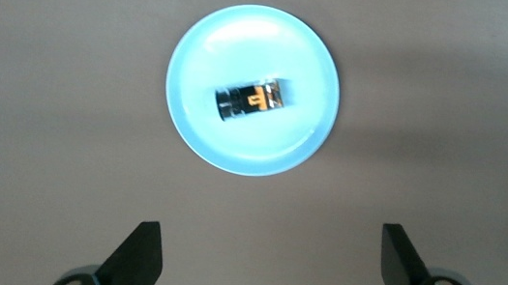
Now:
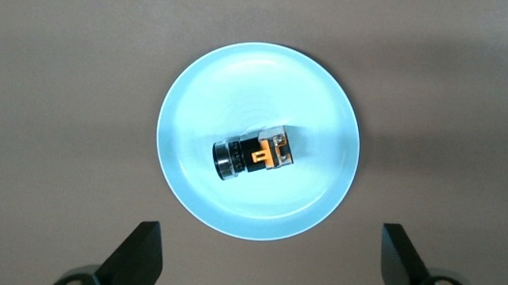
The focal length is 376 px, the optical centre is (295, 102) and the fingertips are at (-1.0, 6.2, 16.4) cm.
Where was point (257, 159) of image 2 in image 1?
[252, 103]
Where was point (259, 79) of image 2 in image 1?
[257, 38]
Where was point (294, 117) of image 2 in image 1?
[285, 72]
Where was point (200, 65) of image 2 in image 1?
[206, 23]
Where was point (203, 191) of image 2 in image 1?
[206, 135]
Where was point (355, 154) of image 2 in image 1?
[333, 106]
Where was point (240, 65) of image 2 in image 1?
[241, 25]
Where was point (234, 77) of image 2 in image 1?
[235, 36]
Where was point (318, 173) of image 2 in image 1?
[303, 119]
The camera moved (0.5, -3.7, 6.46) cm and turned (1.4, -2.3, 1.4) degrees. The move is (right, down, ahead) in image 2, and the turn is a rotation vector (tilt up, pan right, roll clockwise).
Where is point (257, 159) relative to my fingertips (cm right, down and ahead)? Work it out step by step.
In image 1: (252, 103)
Lens distortion: small
Without the rotation = (252, 103) rotated by (-1.4, 2.3, -1.4) degrees = (267, 113)
Shift in y = 113 - 159 = -46 px
Pixels from centre = 113 - 102 = 11 px
Depth = (focal length * move down - pixels from centre * move ahead) / shift = (376 * (-3.7) - 11 * 6.46) / (-46) = (-1391.2 - 71.06) / (-46) = -1462.26 / (-46) = 31.8 cm
Right of the camera = (x - centre x) * depth / focal length = (257 - 295) * 31.8 / 376 = -3.2 cm
Down from the camera = (y - centre y) * depth / focal length = (159 - 102) * 31.8 / 376 = 4.8 cm
From the fingertips = (right, down, depth) - fingertips = (-3.2, 4.8, 31.8) - (-1.0, 6.2, 16.4) = (-2.2, -1.4, 15.4) cm
Between the fingers? no
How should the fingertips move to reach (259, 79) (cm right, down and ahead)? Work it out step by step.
In image 1: (257, 38)
Lens distortion: small
Without the rotation = (257, 38) rotated by (-1.4, 2.3, -1.4) degrees = (271, 48)
Shift in y = 48 - 79 = -31 px
Pixels from centre = 48 - 102 = -54 px
Depth = (focal length * move down - pixels from centre * move ahead) / shift = (376 * (-3.7) - (-54) * 6.46) / (-31) = (-1391.2 - (-348.84)) / (-31) = -1042.36 / (-31) = 33.6 cm
Right of the camera = (x - centre x) * depth / focal length = (259 - 295) * 33.6 / 376 = -3.2 cm
Down from the camera = (y - centre y) * depth / focal length = (79 - 102) * 33.6 / 376 = -2.1 cm
From the fingertips = (right, down, depth) - fingertips = (-3.2, -2.1, 33.6) - (-1.0, 6.2, 16.4) = (-2.2, -8.3, 17.2) cm
Between the fingers? no
